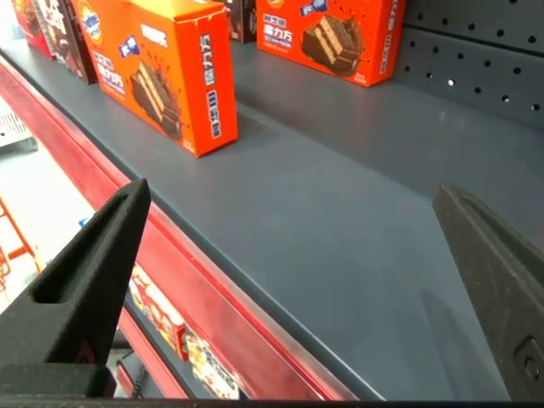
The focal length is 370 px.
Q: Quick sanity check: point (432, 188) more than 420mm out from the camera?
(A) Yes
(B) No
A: B
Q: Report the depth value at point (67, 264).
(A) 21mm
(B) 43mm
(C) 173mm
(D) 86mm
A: D
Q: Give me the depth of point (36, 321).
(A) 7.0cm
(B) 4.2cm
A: A
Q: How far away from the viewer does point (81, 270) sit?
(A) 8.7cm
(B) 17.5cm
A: A
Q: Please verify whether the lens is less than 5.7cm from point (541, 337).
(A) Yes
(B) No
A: B
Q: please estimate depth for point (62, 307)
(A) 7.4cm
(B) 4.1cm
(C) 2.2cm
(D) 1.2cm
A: A
